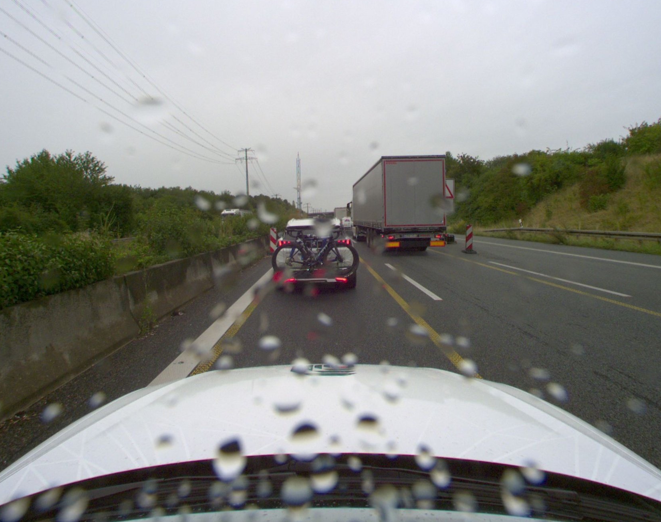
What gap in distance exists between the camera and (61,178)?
4098cm

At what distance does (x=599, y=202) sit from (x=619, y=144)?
13.5 metres

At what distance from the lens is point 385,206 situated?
584 inches

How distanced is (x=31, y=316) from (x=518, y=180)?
40.9 metres

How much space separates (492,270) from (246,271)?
706 cm

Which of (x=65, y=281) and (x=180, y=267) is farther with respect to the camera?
(x=180, y=267)

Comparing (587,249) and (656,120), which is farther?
(656,120)

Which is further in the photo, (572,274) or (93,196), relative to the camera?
(93,196)

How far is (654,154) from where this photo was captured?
94.1 feet

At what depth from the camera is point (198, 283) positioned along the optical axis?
320 inches

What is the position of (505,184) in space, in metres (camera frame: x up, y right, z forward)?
(7.61, 17.36, 38.73)

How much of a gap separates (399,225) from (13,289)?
1313cm

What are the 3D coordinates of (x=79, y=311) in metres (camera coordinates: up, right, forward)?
(-0.53, -2.78, 4.27)

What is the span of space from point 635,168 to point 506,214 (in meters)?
10.1

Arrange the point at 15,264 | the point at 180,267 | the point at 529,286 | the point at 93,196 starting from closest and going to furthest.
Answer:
1. the point at 15,264
2. the point at 180,267
3. the point at 529,286
4. the point at 93,196

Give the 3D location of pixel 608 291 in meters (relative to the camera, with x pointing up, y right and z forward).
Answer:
(-0.54, 5.50, 8.04)

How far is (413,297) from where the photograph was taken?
7567mm

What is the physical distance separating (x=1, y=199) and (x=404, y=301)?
143 ft

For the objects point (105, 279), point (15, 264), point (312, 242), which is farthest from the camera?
point (312, 242)

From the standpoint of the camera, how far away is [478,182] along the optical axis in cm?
4583

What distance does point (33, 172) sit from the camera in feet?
130

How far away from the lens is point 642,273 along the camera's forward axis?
1031cm

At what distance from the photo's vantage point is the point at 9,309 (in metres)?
3.34
